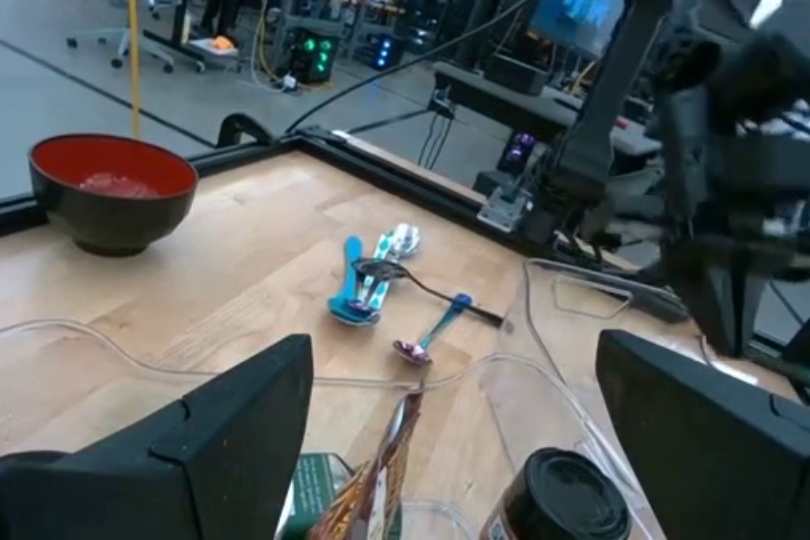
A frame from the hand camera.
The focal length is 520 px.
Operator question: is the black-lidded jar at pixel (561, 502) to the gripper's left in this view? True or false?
False.
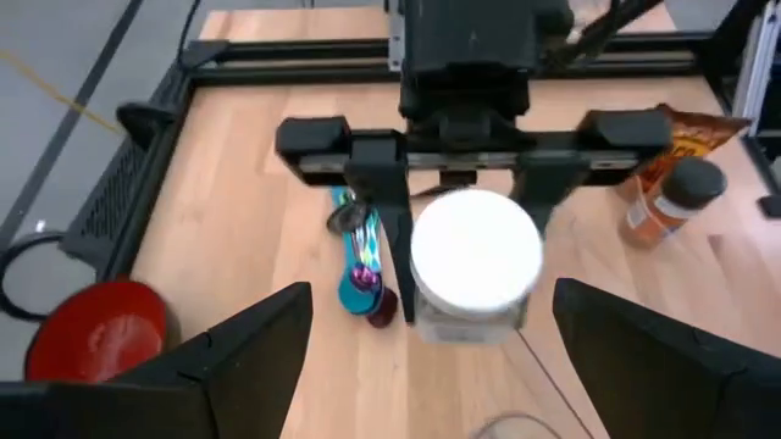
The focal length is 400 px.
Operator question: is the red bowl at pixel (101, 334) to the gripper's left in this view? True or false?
True.
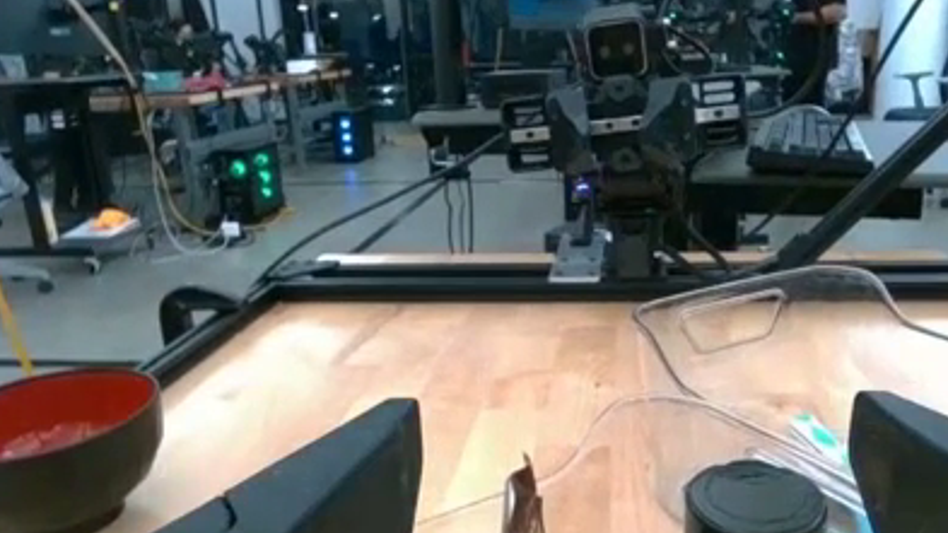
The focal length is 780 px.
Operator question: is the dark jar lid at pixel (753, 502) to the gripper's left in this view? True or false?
False.
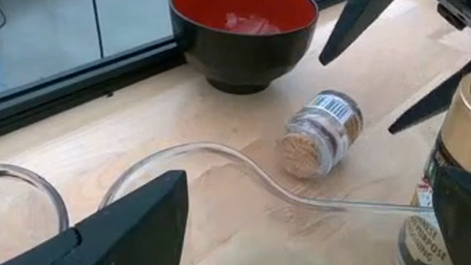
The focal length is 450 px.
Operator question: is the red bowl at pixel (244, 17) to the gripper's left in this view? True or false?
True.
